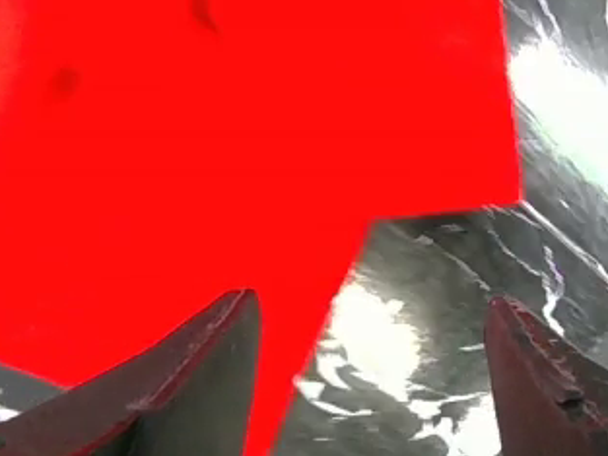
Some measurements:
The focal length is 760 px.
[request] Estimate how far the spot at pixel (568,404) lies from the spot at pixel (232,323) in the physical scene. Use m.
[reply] 0.060 metres
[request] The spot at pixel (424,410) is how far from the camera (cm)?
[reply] 27.9 centimetres
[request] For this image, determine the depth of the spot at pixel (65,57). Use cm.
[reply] 29.0 centimetres
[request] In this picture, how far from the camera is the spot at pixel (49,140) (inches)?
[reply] 11.7 inches
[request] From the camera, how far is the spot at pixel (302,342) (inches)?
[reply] 11.3 inches
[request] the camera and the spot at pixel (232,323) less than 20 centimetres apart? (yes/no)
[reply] Yes
